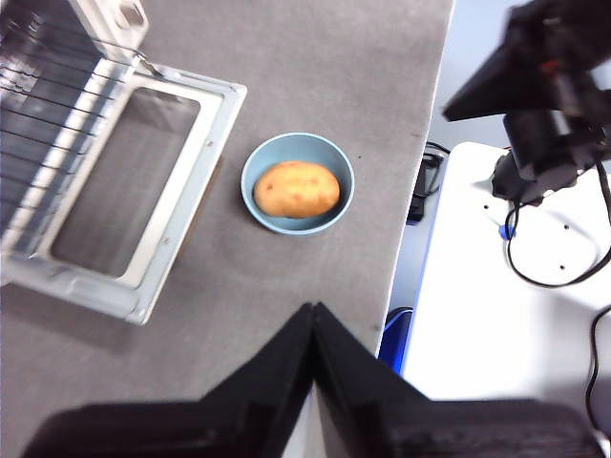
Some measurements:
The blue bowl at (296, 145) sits 380 millimetres from the gripper's fingertips.
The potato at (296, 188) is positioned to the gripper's left.
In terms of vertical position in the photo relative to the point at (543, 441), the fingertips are further up.
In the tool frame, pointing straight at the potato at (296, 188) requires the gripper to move down.
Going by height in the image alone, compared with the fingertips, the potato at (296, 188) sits higher.
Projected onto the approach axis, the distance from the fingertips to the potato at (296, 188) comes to 329 millimetres.
